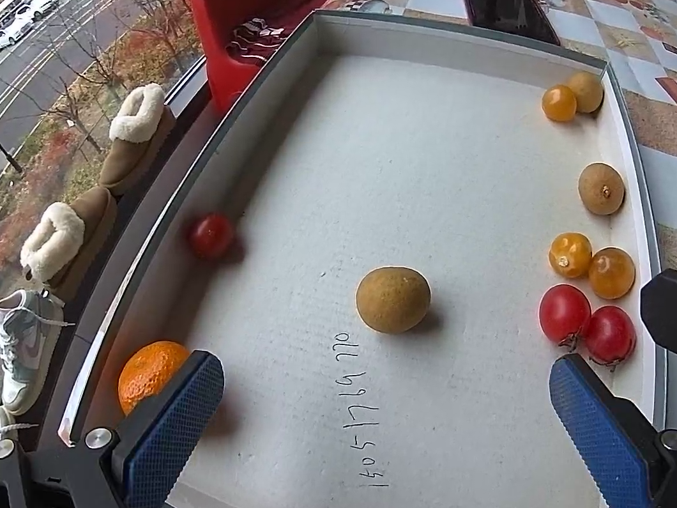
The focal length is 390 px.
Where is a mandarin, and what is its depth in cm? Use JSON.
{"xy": [151, 375], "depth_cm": 11.6}
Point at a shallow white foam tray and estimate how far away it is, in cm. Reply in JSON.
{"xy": [315, 25], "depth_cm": 24.7}
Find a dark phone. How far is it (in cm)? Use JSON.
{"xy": [507, 6], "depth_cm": 30.9}
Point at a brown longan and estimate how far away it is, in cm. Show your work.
Position in the image: (392, 300)
Edge pixels: (355, 300), (430, 300)
Size in the image = 430 - 355 = 75 px
True size ≈ 2.8 cm
Distance from the camera = focal length * true size / size in the image = 390 * 2.8 / 75 = 14.6 cm
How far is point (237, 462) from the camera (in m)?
0.130
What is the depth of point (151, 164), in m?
0.761
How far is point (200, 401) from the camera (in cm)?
9.0
